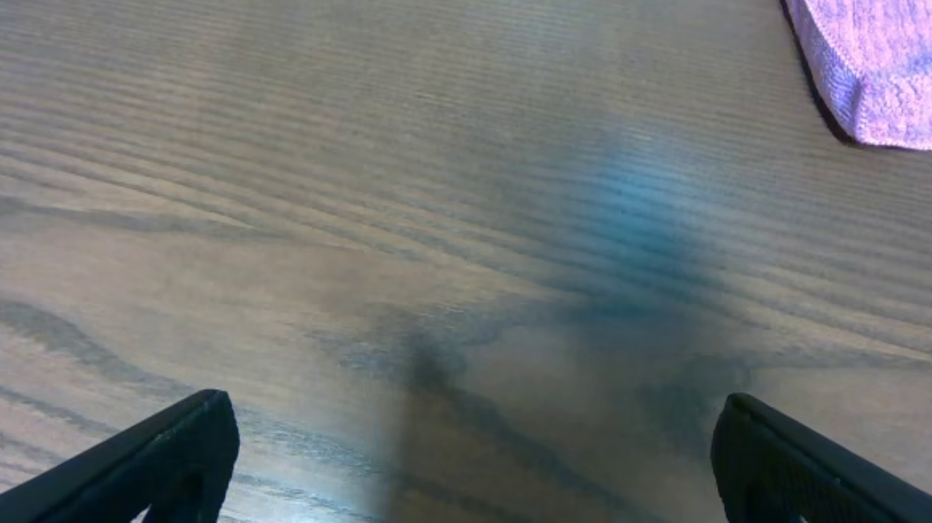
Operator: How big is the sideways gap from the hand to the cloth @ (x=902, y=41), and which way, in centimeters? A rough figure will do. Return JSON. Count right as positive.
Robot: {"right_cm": 20}
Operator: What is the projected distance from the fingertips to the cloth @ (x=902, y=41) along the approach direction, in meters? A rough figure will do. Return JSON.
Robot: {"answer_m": 0.18}
